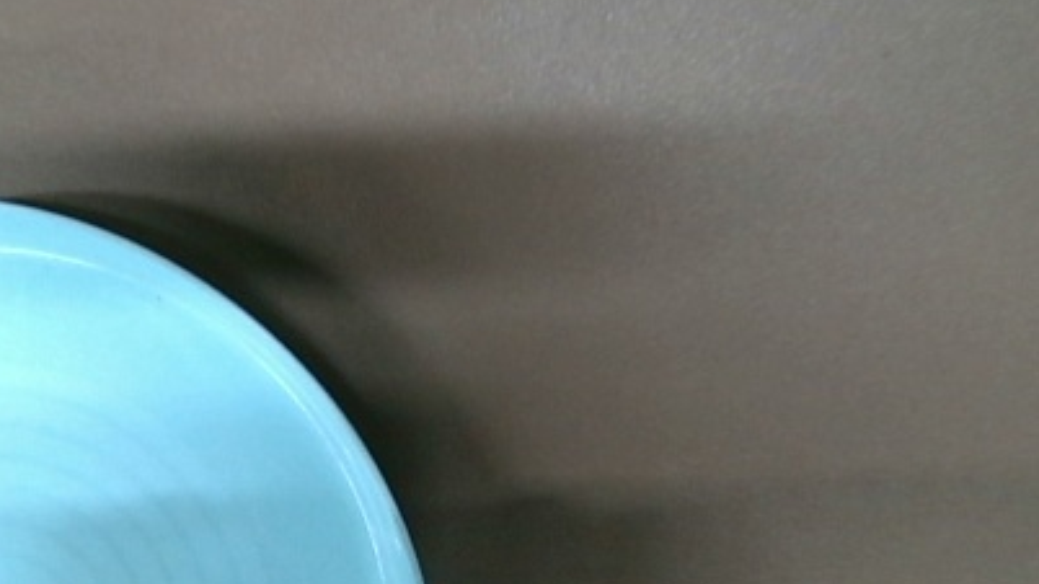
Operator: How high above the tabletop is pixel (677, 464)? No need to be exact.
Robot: around 0 inches
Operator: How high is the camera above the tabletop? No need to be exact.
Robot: around 8 inches
